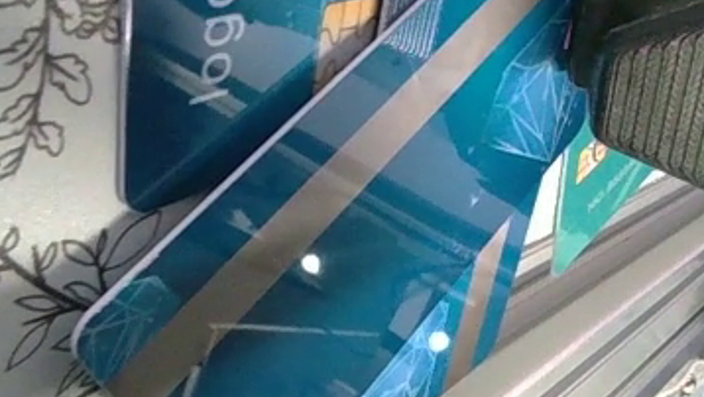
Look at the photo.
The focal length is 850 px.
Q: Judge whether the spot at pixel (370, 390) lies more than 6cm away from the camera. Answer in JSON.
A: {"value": true}
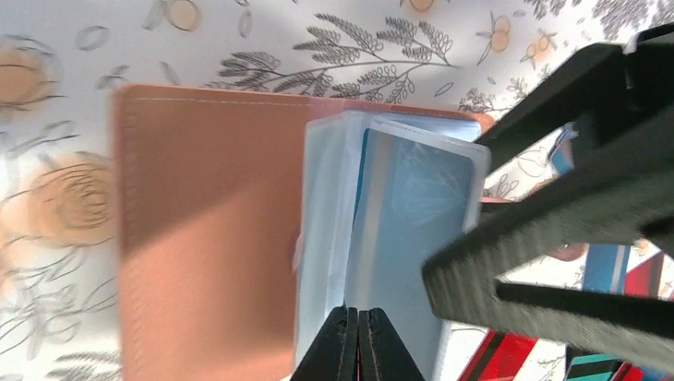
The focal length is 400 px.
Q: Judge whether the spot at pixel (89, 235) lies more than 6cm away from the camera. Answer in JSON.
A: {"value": true}
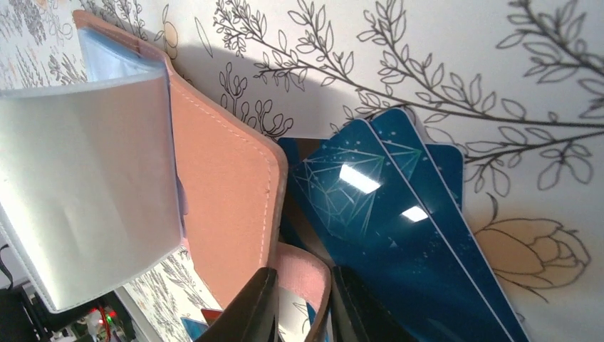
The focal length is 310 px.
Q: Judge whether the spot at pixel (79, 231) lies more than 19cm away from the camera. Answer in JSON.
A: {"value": false}
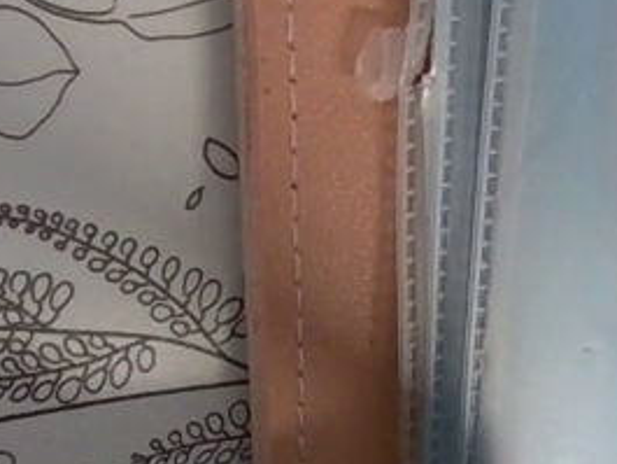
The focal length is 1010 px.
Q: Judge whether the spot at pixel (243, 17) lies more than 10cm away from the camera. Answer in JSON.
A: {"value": false}
